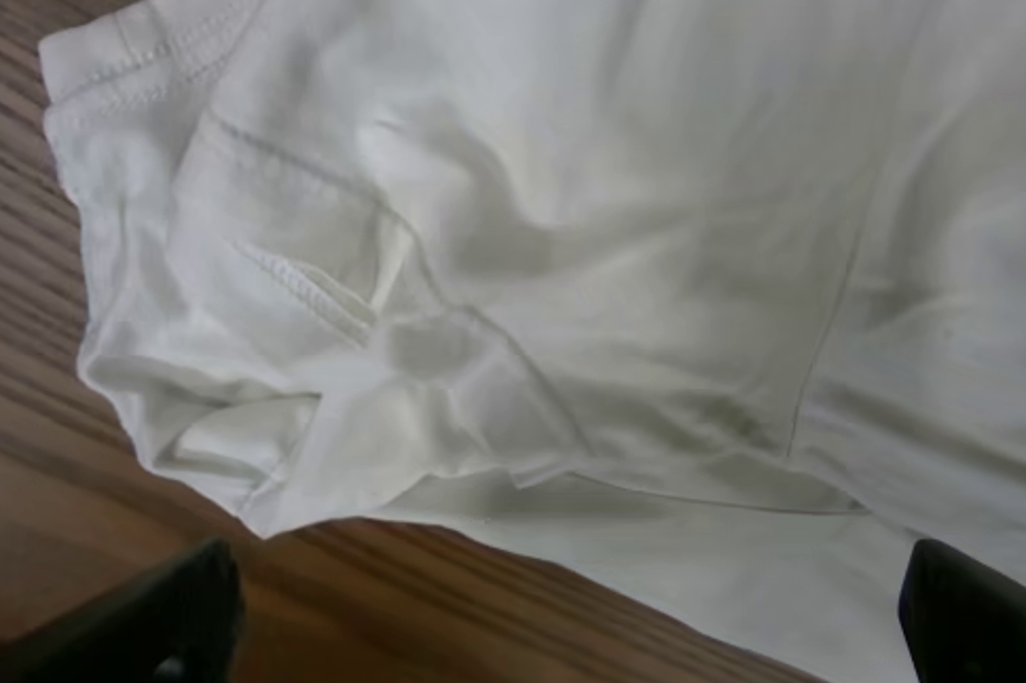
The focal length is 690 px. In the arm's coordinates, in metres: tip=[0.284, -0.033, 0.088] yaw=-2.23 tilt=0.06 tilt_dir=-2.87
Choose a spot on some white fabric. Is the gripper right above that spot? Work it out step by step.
White fabric: pixel (728, 231)
Spot straight below the gripper: (555, 278)
Offset right in the picture ≈ 0.045 m
Offset up in the picture ≈ 0.014 m
Picture right, in the arm's axes = (cos(yaw), sin(yaw)) = (cos(-2.23), sin(-2.23)) = (-0.612, -0.790)
Picture up, in the arm's axes = (-sin(yaw), cos(yaw)) = (0.790, -0.612)
Move = offset right × picture right + offset up × picture up = 0.045 × (-0.612, -0.790) + 0.014 × (0.790, -0.612) = (-0.016, -0.044) m
Target = tip + move = (0.284, -0.033) + (-0.016, -0.044) = (0.268, -0.077) m
Length of the move = √((-0.016)² + (-0.044)²) = 0.047 m
Lined up (within 0.02 m)? 0.047 ≥ 0.02, so no
